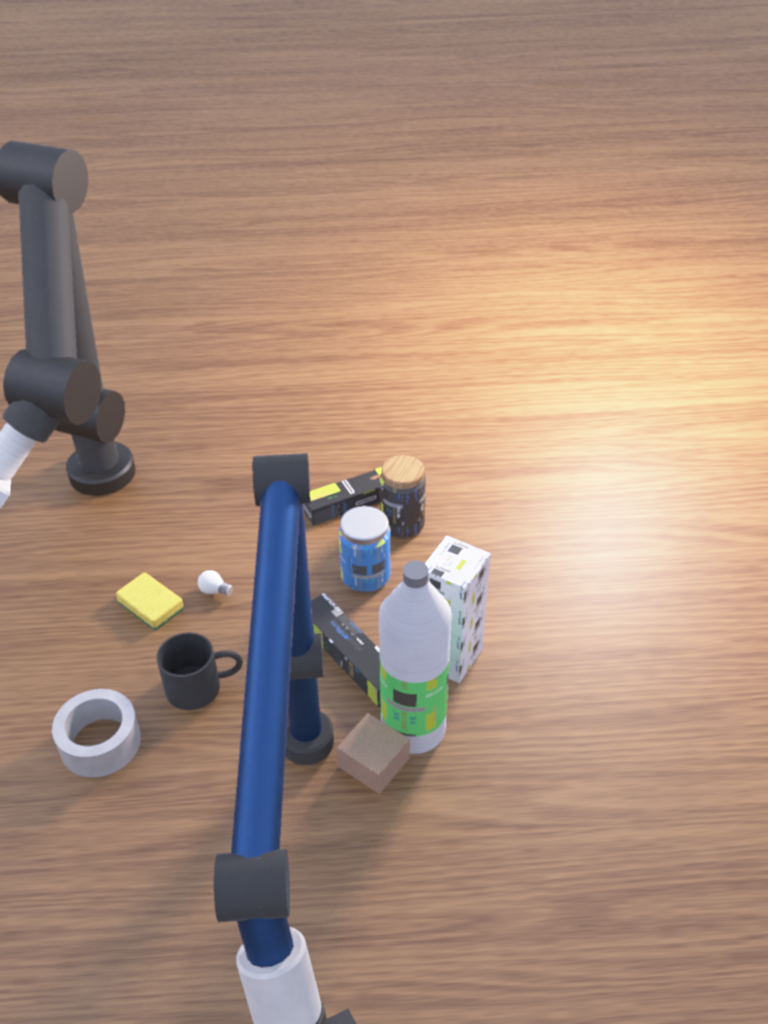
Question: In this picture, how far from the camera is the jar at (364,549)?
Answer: The jar at (364,549) lies at roughly 1.52 m from the camera.

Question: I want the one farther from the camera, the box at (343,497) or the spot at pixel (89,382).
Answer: When the box at (343,497) and the spot at pixel (89,382) are compared by camera distance, the farther is the box at (343,497).

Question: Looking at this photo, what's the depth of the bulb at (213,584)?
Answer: The image puts the bulb at (213,584) at a depth of 1.57 m.

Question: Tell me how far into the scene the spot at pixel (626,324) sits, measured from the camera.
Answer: Measured from the camera, the spot at pixel (626,324) is 2.12 m away.

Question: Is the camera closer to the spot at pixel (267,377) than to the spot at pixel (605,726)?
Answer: no

